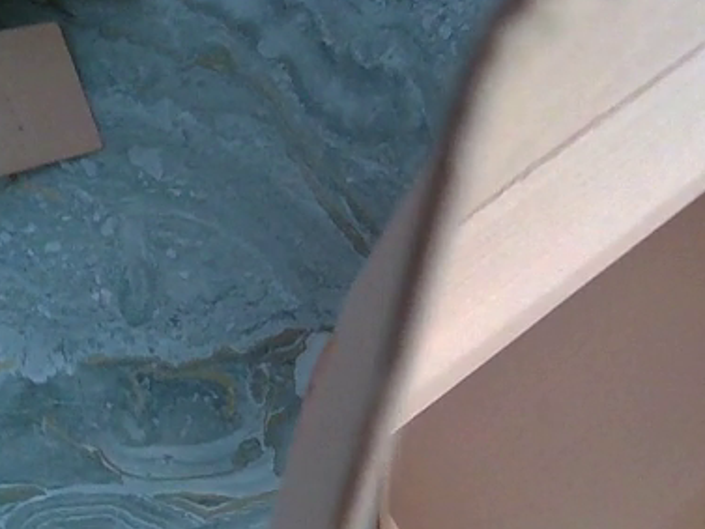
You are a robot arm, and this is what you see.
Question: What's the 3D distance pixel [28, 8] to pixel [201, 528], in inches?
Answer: Estimated: 5.9 in.

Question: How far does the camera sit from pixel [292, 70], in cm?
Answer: That's 21.1 cm.

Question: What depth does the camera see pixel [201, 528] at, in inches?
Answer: Somewhere near 8.1 in.

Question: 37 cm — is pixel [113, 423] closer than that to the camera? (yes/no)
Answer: yes

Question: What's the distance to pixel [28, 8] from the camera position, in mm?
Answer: 201 mm.

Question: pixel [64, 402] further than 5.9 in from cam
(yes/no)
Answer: yes

